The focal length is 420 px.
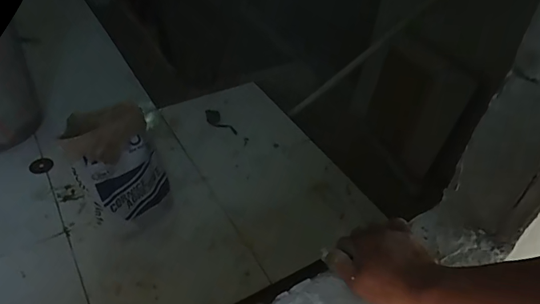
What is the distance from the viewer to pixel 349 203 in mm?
1714

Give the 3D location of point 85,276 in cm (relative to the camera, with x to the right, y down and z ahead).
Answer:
(-58.9, 39.8, 133.7)

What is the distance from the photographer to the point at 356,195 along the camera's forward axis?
173.4cm

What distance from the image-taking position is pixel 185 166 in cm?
179.8

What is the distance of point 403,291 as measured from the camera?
41.9cm

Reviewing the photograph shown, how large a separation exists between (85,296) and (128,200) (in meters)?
0.32

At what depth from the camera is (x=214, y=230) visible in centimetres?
144.2

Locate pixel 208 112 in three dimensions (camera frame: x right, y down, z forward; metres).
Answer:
(-0.296, -0.187, 2.004)

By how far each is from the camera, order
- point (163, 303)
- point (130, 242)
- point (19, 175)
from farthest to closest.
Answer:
point (19, 175) → point (130, 242) → point (163, 303)

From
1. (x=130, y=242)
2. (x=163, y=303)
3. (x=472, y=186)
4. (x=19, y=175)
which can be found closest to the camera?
(x=472, y=186)

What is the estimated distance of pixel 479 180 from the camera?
50.8 centimetres

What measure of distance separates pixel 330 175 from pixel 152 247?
793 millimetres

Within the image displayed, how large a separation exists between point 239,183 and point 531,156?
1.49 m

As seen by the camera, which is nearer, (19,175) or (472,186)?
(472,186)

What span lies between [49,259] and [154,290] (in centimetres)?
38.6

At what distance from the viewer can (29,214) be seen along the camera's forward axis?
5.088ft

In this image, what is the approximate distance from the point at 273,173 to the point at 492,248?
4.537 ft

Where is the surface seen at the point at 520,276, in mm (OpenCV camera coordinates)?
(216, 107, 361)

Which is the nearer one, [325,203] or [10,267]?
[10,267]

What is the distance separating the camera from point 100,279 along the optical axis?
52.13 inches

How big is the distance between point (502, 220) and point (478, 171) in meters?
0.07

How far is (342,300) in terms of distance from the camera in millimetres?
447

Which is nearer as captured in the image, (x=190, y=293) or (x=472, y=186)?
(x=472, y=186)
